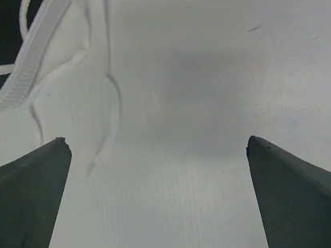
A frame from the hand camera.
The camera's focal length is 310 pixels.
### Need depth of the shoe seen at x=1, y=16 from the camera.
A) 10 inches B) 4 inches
A

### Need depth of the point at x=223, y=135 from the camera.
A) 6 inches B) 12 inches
B

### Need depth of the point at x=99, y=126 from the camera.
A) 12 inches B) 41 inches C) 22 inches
A

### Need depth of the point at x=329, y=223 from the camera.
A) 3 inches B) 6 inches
A

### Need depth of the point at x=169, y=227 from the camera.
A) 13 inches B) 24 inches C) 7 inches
A

